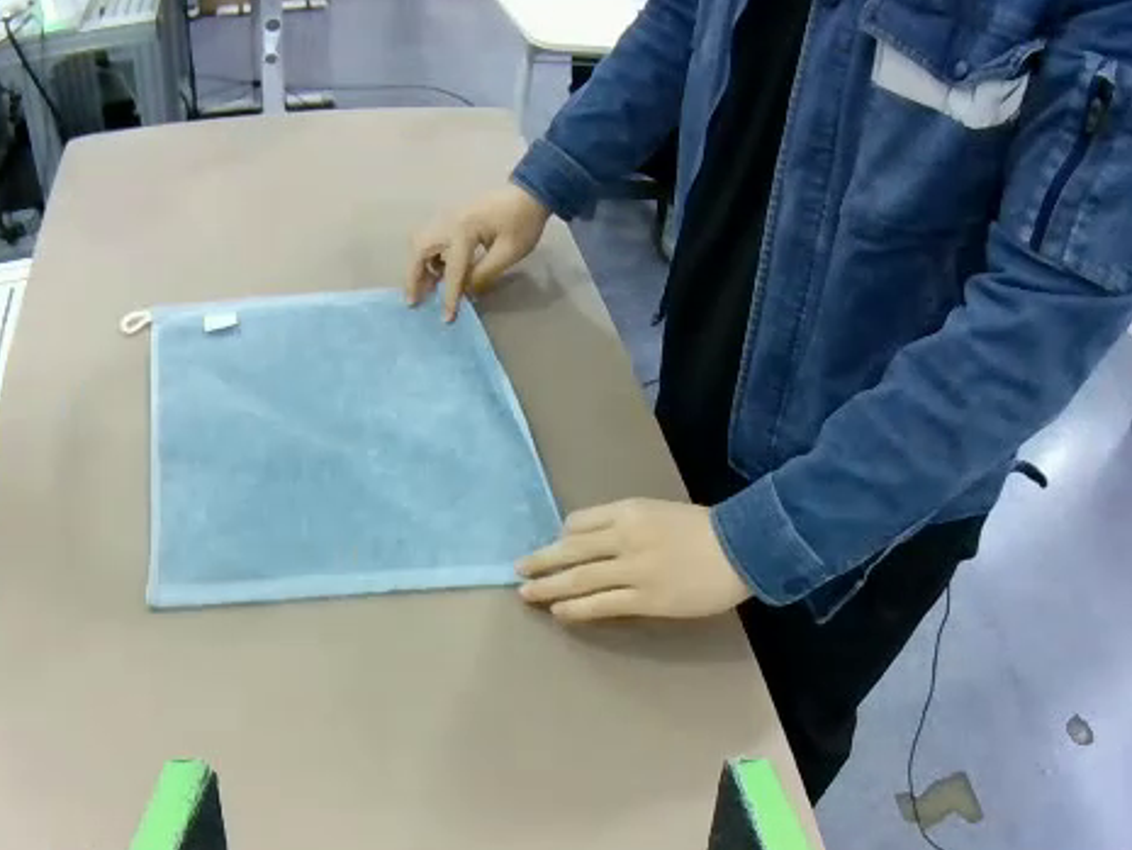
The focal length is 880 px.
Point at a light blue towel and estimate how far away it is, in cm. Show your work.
Position in the image: (346, 451)
Edges: (152, 457), (526, 432)
Span in the image = √((526 − 152)² + (457 − 432)²) = 375 px
Real span ≈ 32.0 cm
Depth = focal length × real span ÷ span in the image = 880 × 32.0 ÷ 375 = 75.1 cm
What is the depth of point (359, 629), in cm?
63.6
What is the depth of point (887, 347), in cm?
55.5
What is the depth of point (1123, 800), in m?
1.498
